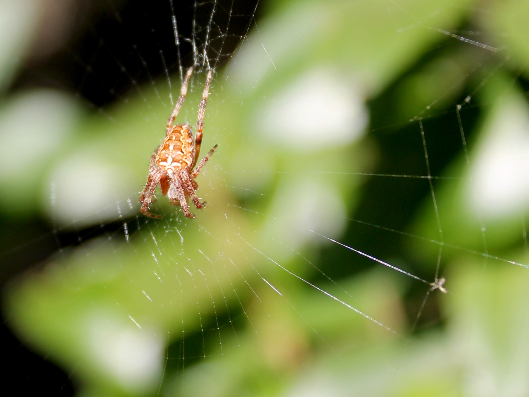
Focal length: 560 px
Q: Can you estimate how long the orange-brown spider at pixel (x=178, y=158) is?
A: around 1.1 inches
